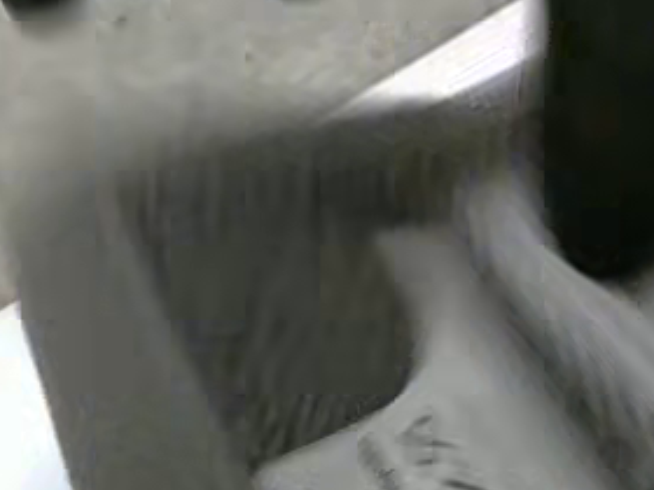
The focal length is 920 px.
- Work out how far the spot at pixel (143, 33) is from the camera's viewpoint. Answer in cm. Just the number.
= 46.7
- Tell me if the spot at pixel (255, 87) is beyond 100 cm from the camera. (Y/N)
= N
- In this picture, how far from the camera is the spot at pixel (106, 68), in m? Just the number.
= 0.463
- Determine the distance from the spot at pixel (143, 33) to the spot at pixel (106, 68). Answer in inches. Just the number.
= 1.1
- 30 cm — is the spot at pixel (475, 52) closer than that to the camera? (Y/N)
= N
